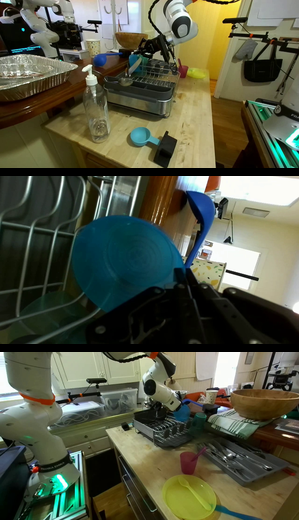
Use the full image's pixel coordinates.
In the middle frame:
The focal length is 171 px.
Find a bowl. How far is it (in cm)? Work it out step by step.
Location: (127, 253)
Opposite edges: (74, 277), (169, 238)
Size in pixels = √((169 − 74)² + (277 − 238)²) = 103 px
Real size ≈ 11.8 cm
Distance = focal length × real size ÷ size in pixels = 171 × 11.8 ÷ 103 = 19.6 cm
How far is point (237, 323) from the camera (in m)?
0.082
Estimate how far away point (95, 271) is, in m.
0.205
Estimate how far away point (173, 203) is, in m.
0.276
